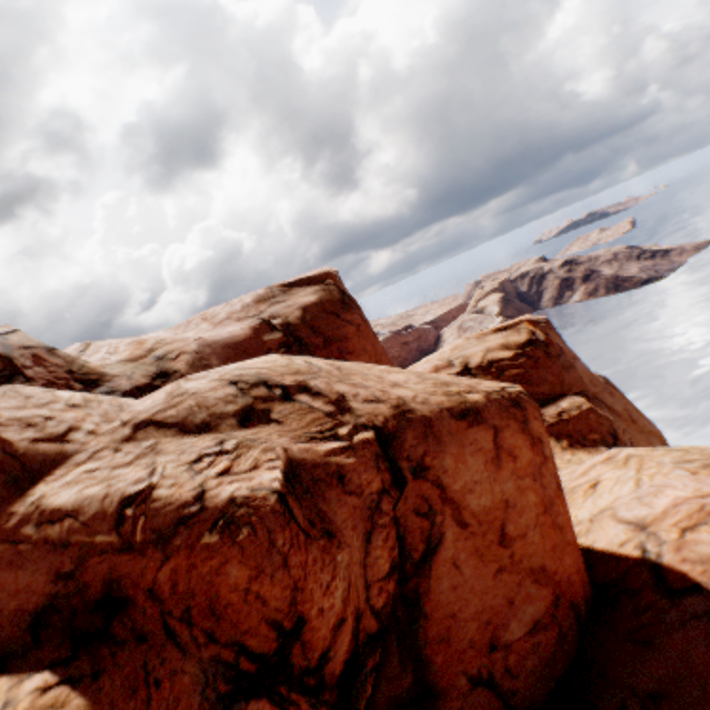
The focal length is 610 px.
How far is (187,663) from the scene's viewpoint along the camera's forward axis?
37.4 feet

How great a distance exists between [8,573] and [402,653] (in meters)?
9.83

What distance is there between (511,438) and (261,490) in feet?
32.6

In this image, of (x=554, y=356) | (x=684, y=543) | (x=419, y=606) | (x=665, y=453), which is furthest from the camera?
(x=554, y=356)

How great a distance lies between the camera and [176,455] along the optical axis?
47.9 feet

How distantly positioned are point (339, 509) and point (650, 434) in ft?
119

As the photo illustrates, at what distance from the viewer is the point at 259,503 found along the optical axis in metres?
12.9

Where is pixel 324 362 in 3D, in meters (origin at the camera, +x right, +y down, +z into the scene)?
(-1.26, 0.34, 22.06)

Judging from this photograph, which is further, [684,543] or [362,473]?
[684,543]

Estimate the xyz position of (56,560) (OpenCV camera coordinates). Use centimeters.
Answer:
(-623, 428, 1193)

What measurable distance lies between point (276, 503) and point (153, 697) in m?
4.28

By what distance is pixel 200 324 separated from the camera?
26018 mm

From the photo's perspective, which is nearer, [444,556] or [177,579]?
[177,579]

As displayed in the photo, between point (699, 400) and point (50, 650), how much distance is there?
230ft

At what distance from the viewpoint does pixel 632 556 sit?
21.6 m

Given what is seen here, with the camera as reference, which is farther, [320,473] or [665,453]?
[665,453]

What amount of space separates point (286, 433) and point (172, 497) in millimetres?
3731

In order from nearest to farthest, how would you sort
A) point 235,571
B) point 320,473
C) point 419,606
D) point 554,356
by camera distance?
point 235,571
point 320,473
point 419,606
point 554,356

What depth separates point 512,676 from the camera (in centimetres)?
1767

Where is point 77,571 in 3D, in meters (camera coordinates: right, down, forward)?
(-5.78, 4.50, 11.92)

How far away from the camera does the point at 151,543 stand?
1217 centimetres

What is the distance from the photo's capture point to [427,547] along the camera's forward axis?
1693cm

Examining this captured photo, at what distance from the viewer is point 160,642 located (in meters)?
11.7
